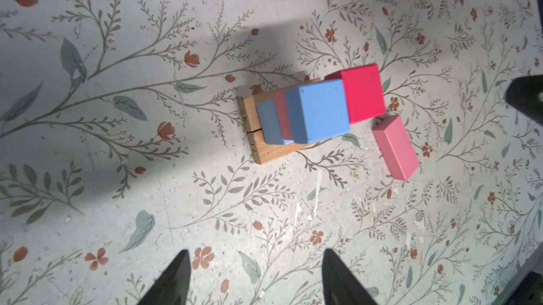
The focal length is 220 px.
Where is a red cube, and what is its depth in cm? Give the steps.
Pixel: (363, 94)
Edge pixels: (350, 68), (362, 120)
Span in pixels = √((362 − 350)² + (120 − 68)²) = 53 px
True span ≈ 2.9 cm
Distance = focal length × true span / span in pixels = 220 × 2.9 / 53 = 12.0 cm
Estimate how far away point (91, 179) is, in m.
0.141
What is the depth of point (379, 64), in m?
0.241
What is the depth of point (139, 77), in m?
0.152
